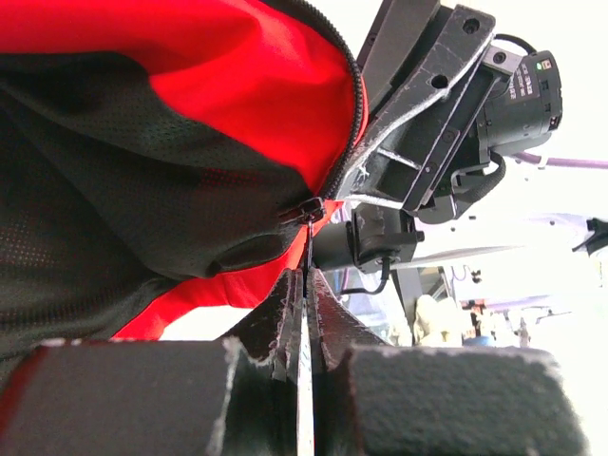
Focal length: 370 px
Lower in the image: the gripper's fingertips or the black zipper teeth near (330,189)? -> The gripper's fingertips
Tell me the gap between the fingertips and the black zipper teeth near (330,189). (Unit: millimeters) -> Around 36 millimeters
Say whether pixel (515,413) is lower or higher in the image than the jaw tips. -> Lower
